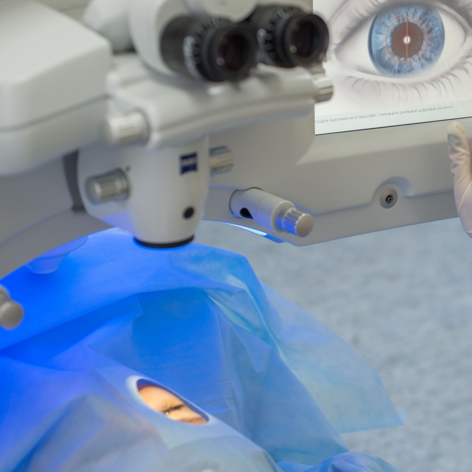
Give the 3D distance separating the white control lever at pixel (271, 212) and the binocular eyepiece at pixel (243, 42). 9.2 in
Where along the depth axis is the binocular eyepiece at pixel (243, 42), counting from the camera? 34.2 in
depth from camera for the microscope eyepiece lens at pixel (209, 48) 33.1 in
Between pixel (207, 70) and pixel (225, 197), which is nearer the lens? pixel (207, 70)
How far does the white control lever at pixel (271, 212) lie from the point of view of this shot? 41.8 in
